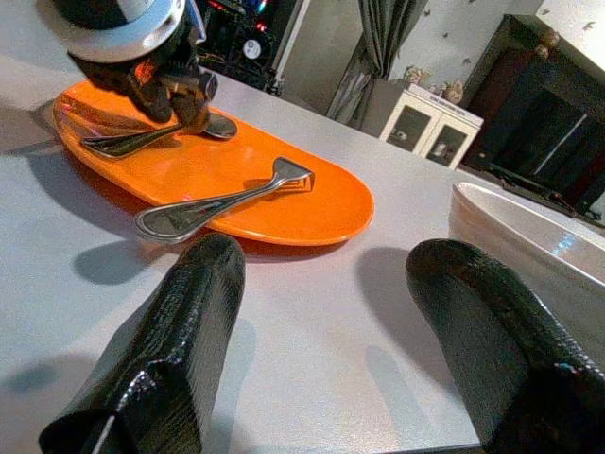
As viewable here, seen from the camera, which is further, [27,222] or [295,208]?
[295,208]

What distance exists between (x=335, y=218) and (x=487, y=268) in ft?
0.614

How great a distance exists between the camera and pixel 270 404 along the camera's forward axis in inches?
4.67

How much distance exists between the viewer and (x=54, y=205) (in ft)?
0.532

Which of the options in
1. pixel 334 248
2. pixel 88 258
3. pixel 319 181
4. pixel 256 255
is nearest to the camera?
pixel 88 258

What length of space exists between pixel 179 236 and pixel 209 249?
0.067 metres

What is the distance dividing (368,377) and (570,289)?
107 mm

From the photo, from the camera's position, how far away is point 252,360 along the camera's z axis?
131 millimetres

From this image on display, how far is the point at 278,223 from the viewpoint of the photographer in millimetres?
220

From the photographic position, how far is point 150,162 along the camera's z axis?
0.754 feet

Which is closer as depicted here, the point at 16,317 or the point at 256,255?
the point at 16,317

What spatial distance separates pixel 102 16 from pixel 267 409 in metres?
0.173

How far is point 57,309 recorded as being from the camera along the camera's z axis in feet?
0.384

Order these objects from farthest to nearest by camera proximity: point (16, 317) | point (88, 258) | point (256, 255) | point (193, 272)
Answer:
point (256, 255)
point (88, 258)
point (16, 317)
point (193, 272)

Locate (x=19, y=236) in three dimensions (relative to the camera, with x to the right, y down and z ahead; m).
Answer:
(-0.101, 0.006, 0.138)

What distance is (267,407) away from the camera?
0.117 meters

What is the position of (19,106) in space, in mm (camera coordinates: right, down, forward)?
(-167, -69, 229)

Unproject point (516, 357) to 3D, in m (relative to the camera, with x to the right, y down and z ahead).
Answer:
(0.036, 0.023, 0.063)

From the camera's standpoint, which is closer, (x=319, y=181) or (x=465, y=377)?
(x=465, y=377)

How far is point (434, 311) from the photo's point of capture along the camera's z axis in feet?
0.309

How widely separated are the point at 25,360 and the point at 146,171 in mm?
134

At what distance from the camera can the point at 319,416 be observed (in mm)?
122

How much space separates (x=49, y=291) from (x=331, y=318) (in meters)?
0.109
